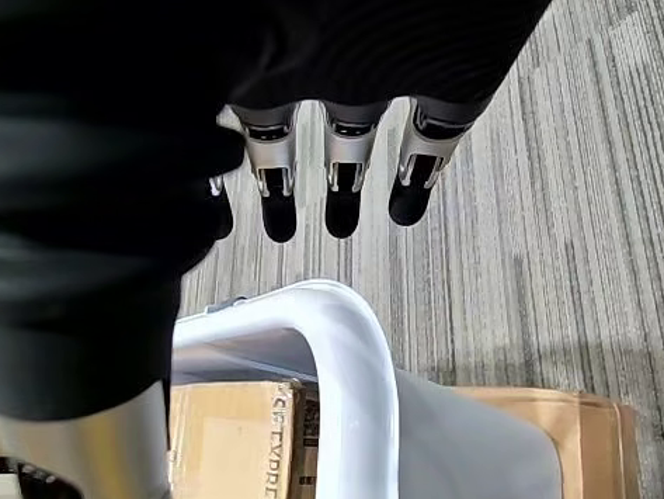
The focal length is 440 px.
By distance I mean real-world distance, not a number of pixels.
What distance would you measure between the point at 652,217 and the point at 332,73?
0.579 meters

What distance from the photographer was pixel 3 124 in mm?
45

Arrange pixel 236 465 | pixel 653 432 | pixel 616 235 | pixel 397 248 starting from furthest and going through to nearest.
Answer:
pixel 397 248 > pixel 616 235 > pixel 653 432 > pixel 236 465

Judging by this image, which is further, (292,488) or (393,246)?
(393,246)

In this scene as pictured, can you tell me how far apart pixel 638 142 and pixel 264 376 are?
21.29 inches

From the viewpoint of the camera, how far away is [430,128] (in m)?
0.125

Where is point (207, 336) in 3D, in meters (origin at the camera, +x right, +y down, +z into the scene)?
(-0.072, 0.050, 0.246)

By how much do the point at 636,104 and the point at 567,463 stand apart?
455 mm

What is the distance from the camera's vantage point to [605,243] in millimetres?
550

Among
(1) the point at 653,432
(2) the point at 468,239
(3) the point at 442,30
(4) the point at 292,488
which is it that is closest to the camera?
(3) the point at 442,30

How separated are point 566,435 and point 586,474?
0.032 meters

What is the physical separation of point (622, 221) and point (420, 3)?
0.583 m

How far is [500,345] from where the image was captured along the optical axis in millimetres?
598

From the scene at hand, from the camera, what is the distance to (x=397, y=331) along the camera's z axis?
2.383ft

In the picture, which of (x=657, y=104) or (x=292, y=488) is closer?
(x=292, y=488)

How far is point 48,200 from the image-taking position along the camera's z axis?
4.7cm

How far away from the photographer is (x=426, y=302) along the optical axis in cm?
70.5

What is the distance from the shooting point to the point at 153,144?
5.1 centimetres

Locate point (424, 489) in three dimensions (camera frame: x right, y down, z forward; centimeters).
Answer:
(4.5, 11.7, 20.5)

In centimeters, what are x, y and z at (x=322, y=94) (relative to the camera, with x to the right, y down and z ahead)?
(-0.2, -2.8, 8.4)

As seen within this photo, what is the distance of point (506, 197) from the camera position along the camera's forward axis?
26.11 inches

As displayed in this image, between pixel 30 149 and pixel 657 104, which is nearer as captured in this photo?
pixel 30 149

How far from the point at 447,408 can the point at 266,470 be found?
108 mm
